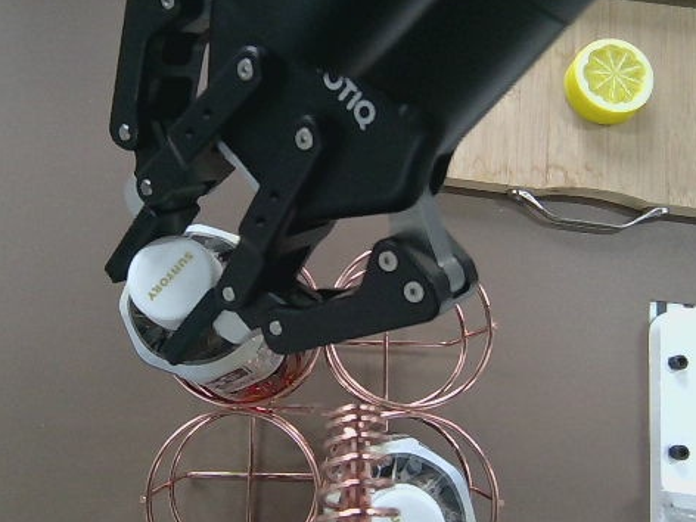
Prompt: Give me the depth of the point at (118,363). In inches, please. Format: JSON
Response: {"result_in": 17.8}

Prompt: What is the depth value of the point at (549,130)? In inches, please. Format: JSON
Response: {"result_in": 20.3}

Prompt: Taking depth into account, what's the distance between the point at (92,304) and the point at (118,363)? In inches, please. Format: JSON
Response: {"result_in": 1.8}

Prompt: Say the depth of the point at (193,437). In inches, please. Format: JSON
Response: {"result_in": 17.5}

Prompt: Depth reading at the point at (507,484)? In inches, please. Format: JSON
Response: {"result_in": 18.2}

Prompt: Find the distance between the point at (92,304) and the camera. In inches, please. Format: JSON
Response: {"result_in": 18.1}

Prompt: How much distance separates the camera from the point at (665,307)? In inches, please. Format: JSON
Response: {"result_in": 19.9}

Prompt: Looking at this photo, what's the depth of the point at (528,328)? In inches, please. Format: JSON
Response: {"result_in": 19.3}

